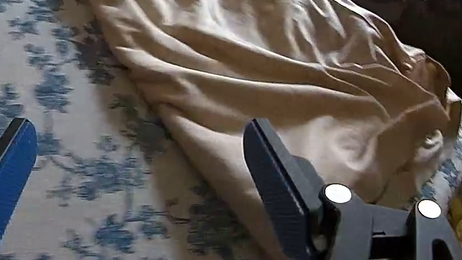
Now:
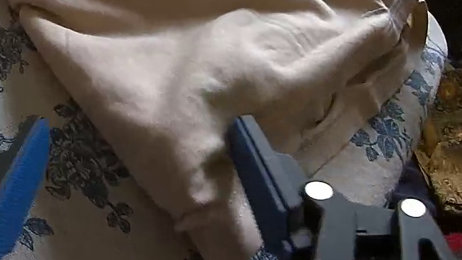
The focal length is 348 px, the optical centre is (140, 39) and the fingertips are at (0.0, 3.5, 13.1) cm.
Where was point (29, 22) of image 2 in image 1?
[170, 119]
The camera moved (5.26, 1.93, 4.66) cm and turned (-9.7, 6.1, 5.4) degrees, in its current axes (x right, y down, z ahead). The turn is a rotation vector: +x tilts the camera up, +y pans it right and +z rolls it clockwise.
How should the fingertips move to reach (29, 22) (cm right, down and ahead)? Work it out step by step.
Match in image 1: (170, 119)
Lens distortion: small
Without the rotation = (170, 119) rotated by (9.7, -6.1, -5.4) degrees = (137, 57)
Disparity in x = 137 - 29 = 108 px
Pixels from centre = 137 - 140 = -3 px
Depth = (focal length · move right - pixels from centre · move ahead) / disparity = (348 · 5.26 - (-3) · 4.66) / 108 = (1830.48 - (-13.98)) / 108 = 1844.46 / 108 = 17.1 cm
Right of the camera ≈ -5.6 cm
Down from the camera ≈ -0.9 cm
From the fingertips = (right, down, depth) - fingertips = (-5.6, -0.9, 17.1) - (0.0, 3.5, 13.1) = (-5.6, -4.4, 4.0) cm
Between the fingers? no
